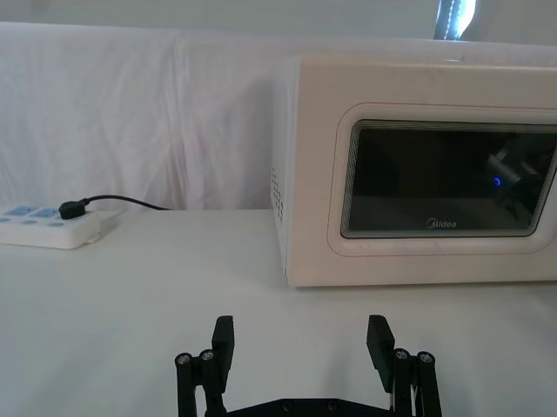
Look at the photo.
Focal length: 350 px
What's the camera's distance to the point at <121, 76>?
59.8 cm
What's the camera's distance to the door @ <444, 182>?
36.0 cm
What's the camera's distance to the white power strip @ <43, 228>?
46.4 cm
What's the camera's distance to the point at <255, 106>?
63.5 cm
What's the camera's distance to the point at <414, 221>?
37.5 cm
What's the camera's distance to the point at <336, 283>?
38.5 cm
